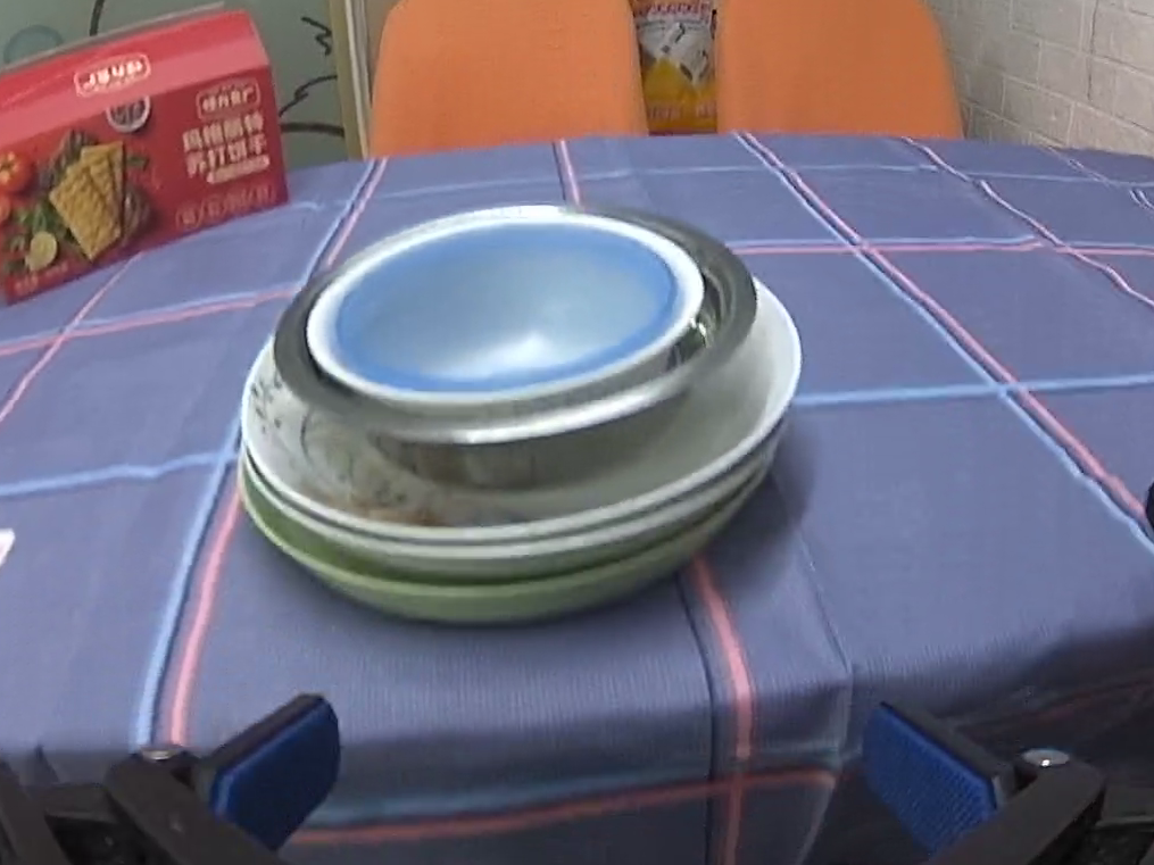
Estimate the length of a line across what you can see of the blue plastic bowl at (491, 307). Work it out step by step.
Actual span ≈ 11.5 cm
Edge pixels: (307, 330), (702, 282)
Apparent span = √((702 - 307)² + (330 - 282)²) = 398 px
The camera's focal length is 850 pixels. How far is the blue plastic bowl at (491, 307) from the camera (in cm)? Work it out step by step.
Distance = focal length × actual span / apparent span = 850 × 11.5 / 398 = 24.6 cm
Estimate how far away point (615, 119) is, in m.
0.987
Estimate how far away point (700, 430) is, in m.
0.222
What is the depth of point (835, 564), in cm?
23.8
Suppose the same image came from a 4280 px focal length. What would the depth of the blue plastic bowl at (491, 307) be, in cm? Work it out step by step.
Distance = focal length × actual span / apparent span = 4280 × 11.5 / 398 = 123.7 cm
